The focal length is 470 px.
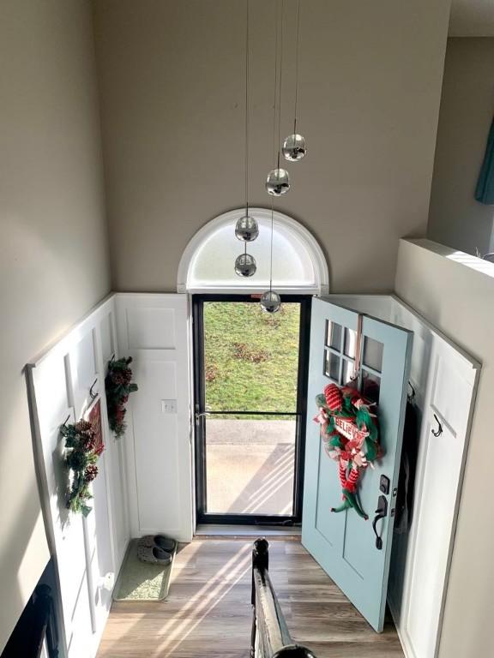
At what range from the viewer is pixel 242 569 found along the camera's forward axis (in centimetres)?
373

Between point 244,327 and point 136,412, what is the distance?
3.61 ft

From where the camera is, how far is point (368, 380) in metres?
3.15

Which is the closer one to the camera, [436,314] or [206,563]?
[436,314]

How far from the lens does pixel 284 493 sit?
4.31m

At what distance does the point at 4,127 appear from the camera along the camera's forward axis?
1.84m

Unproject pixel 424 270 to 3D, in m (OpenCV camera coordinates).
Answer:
(1.10, -0.36, 2.88)

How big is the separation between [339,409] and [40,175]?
7.44 ft

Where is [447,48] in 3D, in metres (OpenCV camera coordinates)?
(1.54, -2.16, 3.59)

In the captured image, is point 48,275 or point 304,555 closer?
point 48,275

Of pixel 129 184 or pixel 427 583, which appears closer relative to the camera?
pixel 427 583

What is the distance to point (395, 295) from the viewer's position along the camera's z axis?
3457 millimetres

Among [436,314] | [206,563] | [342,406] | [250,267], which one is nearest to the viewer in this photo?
[250,267]

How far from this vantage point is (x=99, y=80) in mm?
3107

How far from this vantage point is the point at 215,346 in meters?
3.85

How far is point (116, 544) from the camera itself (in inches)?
139

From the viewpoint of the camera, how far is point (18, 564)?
6.24 feet

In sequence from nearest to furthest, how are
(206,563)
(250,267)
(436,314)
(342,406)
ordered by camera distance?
(250,267)
(436,314)
(342,406)
(206,563)

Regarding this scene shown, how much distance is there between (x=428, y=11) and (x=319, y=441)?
3.06 metres

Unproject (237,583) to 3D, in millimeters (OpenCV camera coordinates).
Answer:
(-76, 1972, 3613)

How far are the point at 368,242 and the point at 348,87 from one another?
1052 millimetres

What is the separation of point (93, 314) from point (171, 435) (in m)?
1.34

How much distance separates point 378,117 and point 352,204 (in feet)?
1.93
